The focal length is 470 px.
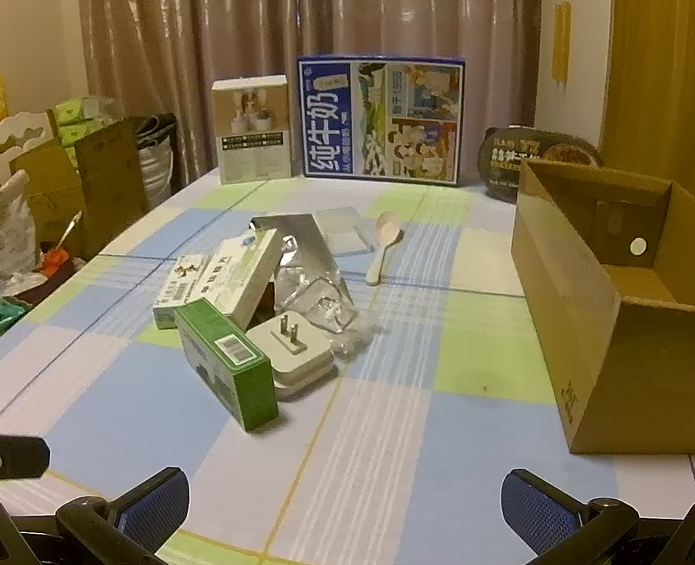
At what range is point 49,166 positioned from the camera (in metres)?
1.17

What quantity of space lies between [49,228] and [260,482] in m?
1.28

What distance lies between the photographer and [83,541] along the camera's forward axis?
63 mm

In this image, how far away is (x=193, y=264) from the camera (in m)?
0.53

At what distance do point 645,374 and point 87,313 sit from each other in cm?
54.1

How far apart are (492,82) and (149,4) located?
1348 mm

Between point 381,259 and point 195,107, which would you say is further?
point 195,107

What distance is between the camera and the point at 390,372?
1.288 feet

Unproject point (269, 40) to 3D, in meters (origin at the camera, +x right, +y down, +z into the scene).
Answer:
(-0.277, -0.893, 1.580)

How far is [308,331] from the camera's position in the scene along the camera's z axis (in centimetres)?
39.0

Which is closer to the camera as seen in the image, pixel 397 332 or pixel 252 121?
pixel 397 332

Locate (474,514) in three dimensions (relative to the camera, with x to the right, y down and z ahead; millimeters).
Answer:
(81, 142, 266)

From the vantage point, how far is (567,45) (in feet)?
3.31

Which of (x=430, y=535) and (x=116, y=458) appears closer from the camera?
(x=430, y=535)

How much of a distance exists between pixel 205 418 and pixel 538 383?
0.901 ft

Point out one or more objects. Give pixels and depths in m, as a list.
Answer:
- white plug (293, 357): 0.365 m
- green box (229, 363): 0.317 m
- desk (360, 479): 0.295 m

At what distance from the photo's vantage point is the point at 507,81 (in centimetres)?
147.9

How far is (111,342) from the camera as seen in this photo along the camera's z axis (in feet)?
1.44
